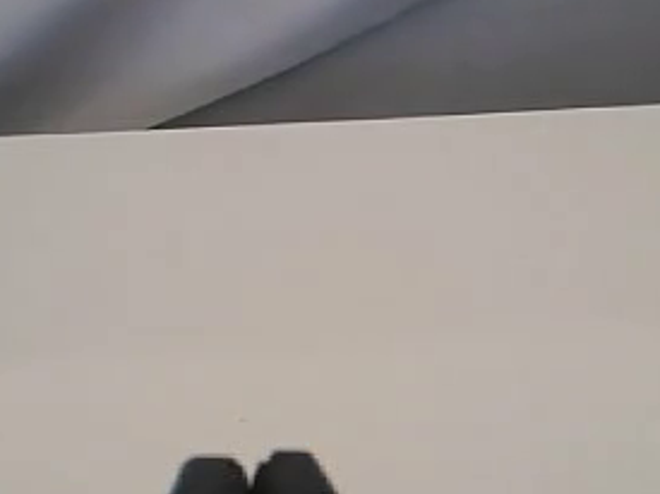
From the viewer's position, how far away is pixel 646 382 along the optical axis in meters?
0.46

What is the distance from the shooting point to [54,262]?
1.790ft

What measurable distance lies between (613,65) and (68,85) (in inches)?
17.24

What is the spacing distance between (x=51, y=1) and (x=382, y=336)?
0.52 m

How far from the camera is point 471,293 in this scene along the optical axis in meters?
0.52

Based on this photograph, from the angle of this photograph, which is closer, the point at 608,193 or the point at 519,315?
the point at 519,315

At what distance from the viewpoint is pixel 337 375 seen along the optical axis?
46.7cm

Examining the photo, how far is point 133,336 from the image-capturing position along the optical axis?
1.613 feet

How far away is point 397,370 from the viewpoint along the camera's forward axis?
470 mm

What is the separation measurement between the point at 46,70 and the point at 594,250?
1.742 feet

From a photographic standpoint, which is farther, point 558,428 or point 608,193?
point 608,193

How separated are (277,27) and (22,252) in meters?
0.42

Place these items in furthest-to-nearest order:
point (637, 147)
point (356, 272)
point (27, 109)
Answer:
point (27, 109) → point (637, 147) → point (356, 272)

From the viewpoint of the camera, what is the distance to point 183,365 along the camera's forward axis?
473 millimetres

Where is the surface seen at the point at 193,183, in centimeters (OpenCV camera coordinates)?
(-7.2, -3.3, 61.7)

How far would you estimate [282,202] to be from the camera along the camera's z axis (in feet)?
1.96

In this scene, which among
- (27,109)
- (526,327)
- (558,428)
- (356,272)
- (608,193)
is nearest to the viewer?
(558,428)

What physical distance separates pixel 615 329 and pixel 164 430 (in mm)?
190

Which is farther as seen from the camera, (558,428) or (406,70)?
(406,70)

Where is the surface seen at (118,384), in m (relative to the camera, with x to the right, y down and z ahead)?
(-0.084, 0.055, 0.462)

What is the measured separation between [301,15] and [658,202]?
41.4 centimetres

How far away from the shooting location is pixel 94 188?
61.4 cm

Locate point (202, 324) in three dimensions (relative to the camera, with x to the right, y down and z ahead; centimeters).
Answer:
(-5.4, 3.3, 49.8)
